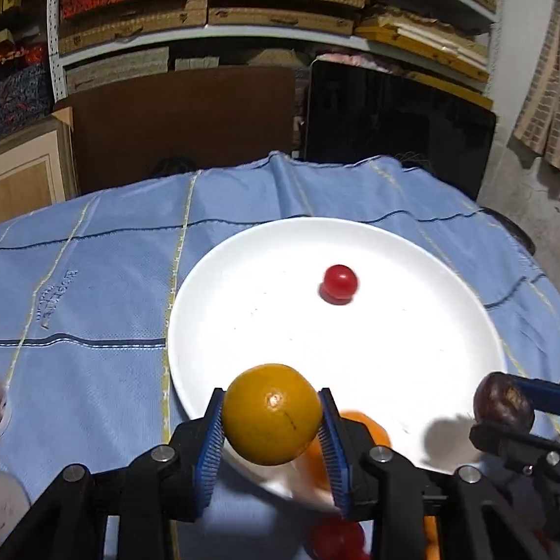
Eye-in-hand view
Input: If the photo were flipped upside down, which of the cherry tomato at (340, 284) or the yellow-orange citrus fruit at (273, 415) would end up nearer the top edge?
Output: the yellow-orange citrus fruit
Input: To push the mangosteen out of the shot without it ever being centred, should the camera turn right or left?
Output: left
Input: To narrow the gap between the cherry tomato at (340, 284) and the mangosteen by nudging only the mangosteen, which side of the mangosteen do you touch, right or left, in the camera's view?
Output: right
